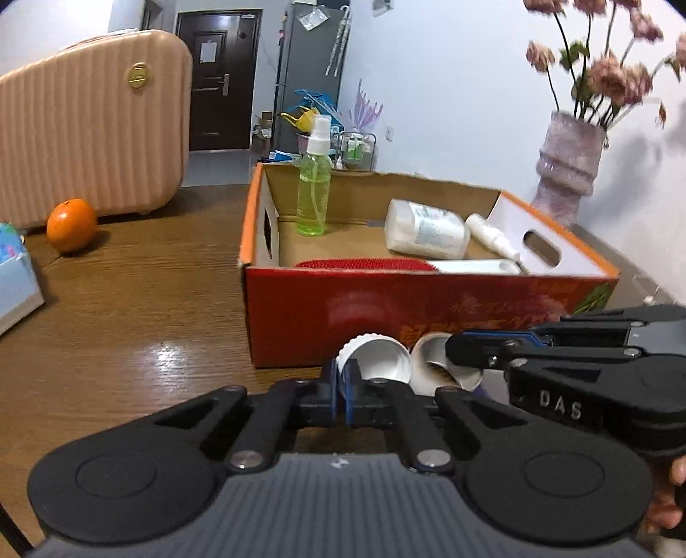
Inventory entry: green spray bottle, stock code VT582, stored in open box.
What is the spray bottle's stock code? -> VT582
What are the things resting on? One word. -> Table
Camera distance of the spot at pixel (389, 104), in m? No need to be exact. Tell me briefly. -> Estimated at 1.68 m.
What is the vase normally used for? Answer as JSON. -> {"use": "holding flowers"}
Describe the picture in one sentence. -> A black gripper faces an open red box holding bottles on a wooden table, with a pink ribbed case, an orange and a vase of dried flowers nearby.
